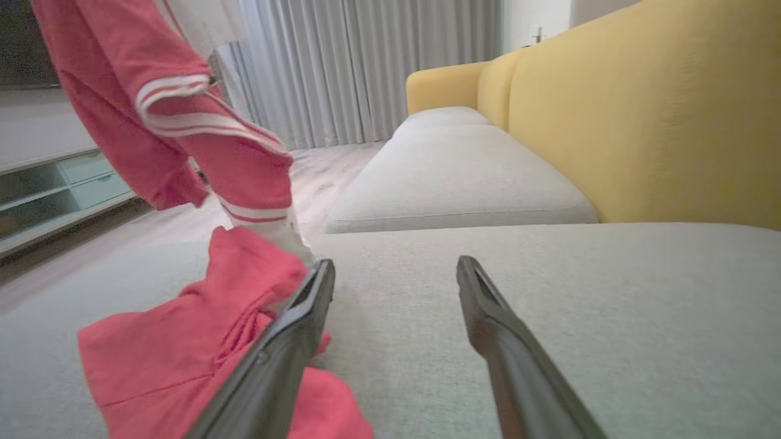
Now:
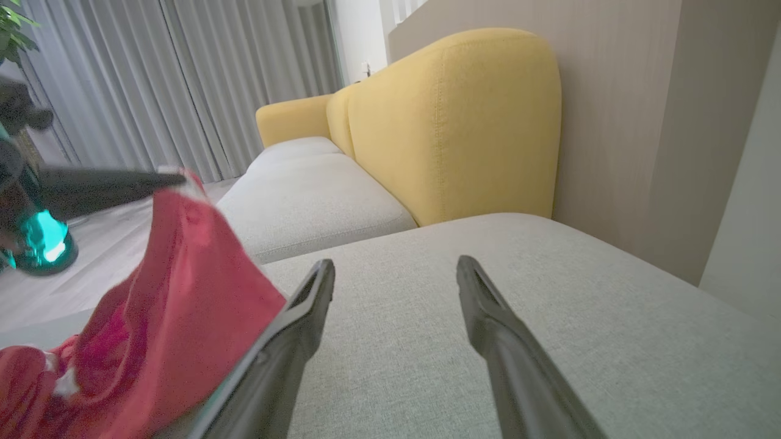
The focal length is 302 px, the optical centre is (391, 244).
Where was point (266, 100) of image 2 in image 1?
[417, 67]
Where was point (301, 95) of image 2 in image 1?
[453, 62]
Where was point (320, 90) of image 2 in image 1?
[473, 57]
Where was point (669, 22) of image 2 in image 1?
out of view
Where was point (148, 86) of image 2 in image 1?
[318, 50]
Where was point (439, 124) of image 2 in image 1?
[680, 91]
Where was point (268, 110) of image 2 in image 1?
[419, 77]
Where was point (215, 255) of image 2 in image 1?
moved
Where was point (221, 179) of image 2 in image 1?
[363, 141]
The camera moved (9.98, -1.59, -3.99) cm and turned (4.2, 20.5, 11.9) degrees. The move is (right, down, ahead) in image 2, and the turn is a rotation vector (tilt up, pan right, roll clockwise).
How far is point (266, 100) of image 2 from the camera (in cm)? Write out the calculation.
In image 1: (417, 67)
Lens distortion: small
Corrected for the turn = (417, 67) rotated by (-4.2, -20.5, -11.9) degrees = (272, 97)
Disparity in x = 272 - 266 = 6 px, too small to triangulate
Depth ≈ 325.7 cm
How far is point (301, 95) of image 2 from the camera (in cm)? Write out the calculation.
In image 1: (453, 62)
Lens distortion: small
Corrected for the turn = (453, 62) rotated by (-4.2, -20.5, -11.9) degrees = (308, 91)
Disparity in x = 308 - 301 = 7 px, too small to triangulate
Depth ≈ 333.4 cm
